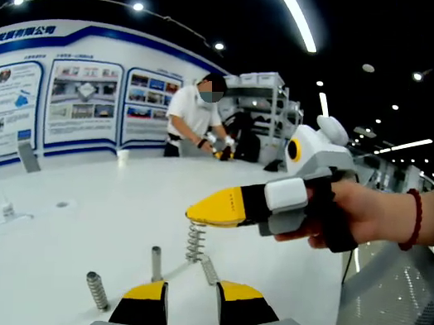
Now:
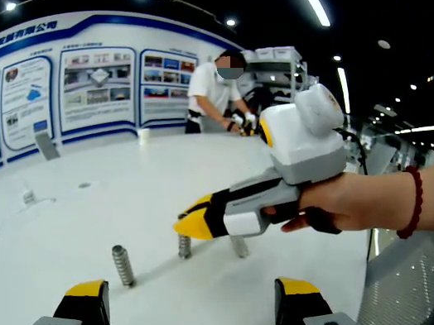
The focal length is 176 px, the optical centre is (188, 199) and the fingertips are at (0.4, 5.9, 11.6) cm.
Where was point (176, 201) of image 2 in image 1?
[150, 227]
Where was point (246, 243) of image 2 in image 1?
[215, 270]
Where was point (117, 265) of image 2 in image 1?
[91, 290]
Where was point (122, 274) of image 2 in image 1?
[97, 298]
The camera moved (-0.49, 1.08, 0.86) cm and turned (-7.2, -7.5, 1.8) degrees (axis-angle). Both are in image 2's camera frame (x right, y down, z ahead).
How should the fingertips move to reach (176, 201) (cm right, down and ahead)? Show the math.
Same point in image 1: (150, 227)
Lens distortion: small
Without the rotation = (150, 227) rotated by (7.2, 7.5, -1.8) degrees = (174, 205)
Disparity in y = 205 - 201 = 4 px, too small to triangulate
Depth ≈ 35.6 cm
Right of the camera ≈ -2.6 cm
Down from the camera ≈ 0.3 cm
Offset = (right, down, depth) - fingertips = (-2.6, 0.3, 35.6) - (0.4, 5.9, 11.6) = (-3.0, -5.6, 24.0) cm
Between the fingers? no
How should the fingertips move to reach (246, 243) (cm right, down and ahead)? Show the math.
Same point in image 1: (215, 270)
Lens distortion: small
Without the rotation = (215, 270) rotated by (7.2, 7.5, -1.8) degrees = (239, 246)
Disparity in x = 239 - 246 = -7 px, too small to triangulate
Depth ≈ 24.6 cm
Right of the camera ≈ 8.6 cm
Down from the camera ≈ 6.6 cm
Offset = (right, down, depth) - fingertips = (8.6, 6.6, 24.6) - (0.4, 5.9, 11.6) = (8.2, 0.7, 13.0) cm
Between the fingers? no
